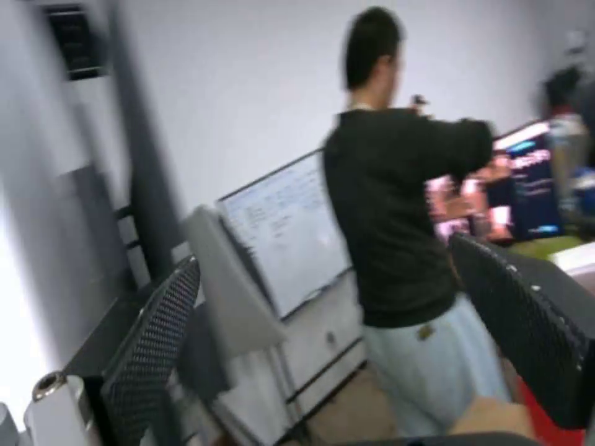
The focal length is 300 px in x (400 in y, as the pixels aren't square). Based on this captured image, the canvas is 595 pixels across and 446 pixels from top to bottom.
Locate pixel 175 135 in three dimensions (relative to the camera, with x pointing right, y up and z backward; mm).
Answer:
(-952, 540, -2379)

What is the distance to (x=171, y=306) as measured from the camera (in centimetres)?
9.6

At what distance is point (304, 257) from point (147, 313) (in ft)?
7.870

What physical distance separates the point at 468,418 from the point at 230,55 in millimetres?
2528

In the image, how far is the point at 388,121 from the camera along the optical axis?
3.047 ft

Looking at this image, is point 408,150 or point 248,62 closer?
point 408,150

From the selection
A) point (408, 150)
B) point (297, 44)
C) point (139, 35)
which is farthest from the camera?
point (297, 44)

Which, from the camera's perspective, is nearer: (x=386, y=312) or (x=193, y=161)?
(x=386, y=312)

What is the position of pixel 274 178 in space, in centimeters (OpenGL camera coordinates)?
(-17.1, 29.1, -244.1)

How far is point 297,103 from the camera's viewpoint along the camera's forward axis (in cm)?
270.8

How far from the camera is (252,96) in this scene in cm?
259.6

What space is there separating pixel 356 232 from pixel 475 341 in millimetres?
449

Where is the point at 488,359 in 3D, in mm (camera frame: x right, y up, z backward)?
(603, -312, -931)

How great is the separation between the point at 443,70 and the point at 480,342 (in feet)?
9.978

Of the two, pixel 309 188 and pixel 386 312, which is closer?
pixel 386 312

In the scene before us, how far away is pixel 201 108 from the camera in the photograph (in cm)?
246.7

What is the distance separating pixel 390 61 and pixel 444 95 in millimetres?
2732

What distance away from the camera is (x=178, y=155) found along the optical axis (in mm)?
2374

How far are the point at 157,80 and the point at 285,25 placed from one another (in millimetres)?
1185

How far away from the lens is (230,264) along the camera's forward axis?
1.350m

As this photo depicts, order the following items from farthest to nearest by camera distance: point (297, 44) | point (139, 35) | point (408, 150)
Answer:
point (297, 44) → point (139, 35) → point (408, 150)

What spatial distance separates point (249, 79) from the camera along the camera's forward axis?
2.602m

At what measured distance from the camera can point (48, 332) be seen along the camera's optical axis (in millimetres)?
414
